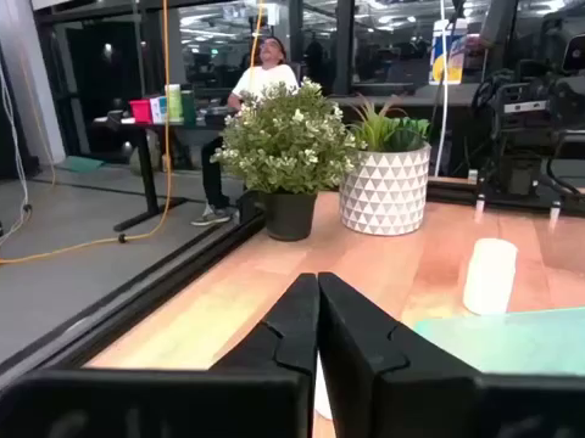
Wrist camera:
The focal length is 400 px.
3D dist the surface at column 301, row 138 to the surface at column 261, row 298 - 8 in
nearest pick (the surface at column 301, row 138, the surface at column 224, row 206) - The surface at column 301, row 138
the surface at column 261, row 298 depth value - 17 in
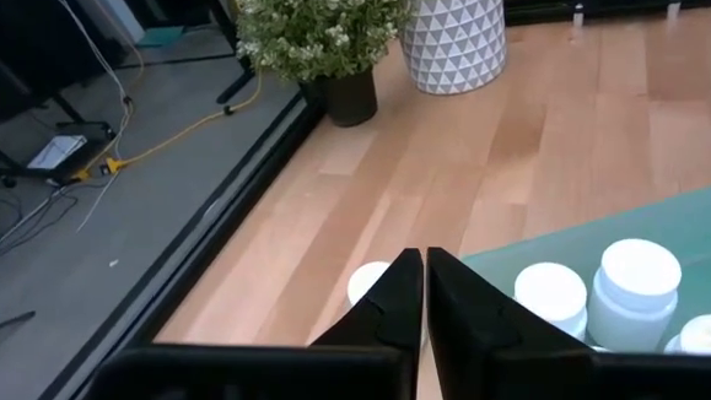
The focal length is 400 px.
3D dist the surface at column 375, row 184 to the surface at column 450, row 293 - 13 in
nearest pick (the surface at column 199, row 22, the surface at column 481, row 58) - The surface at column 481, row 58
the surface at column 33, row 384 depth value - 59 in
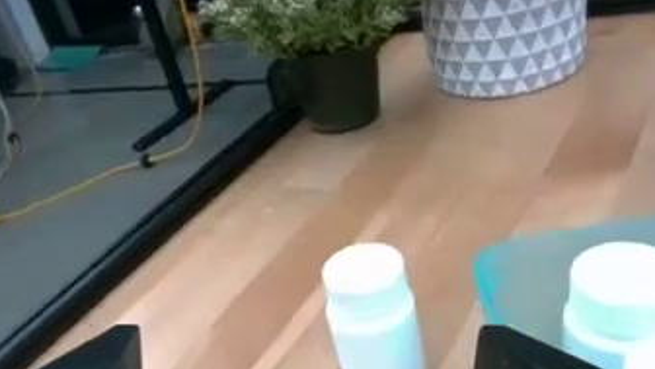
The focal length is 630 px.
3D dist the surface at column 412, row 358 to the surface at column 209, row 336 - 5 in
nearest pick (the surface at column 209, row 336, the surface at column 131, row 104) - The surface at column 209, row 336
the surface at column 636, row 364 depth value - 8 in
